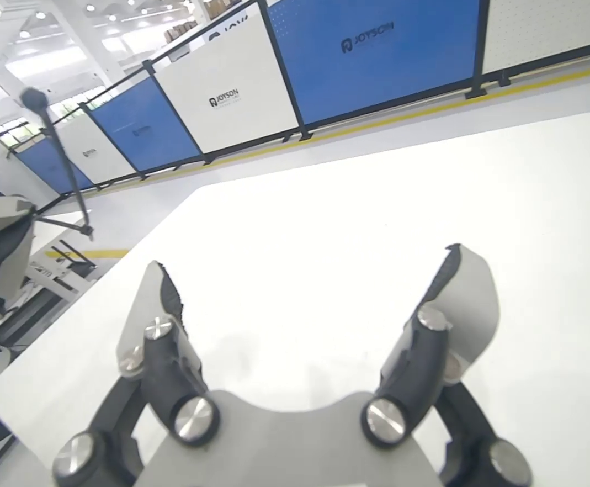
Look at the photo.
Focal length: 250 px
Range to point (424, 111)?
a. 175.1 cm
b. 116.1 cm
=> a. 175.1 cm
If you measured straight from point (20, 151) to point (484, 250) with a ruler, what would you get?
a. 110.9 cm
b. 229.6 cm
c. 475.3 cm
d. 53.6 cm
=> c. 475.3 cm
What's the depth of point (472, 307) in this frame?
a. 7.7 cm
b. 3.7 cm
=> a. 7.7 cm
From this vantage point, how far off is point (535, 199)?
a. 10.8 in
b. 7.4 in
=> a. 10.8 in
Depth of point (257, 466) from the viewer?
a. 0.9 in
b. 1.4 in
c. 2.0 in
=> c. 2.0 in
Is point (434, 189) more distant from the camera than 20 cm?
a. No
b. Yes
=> b. Yes
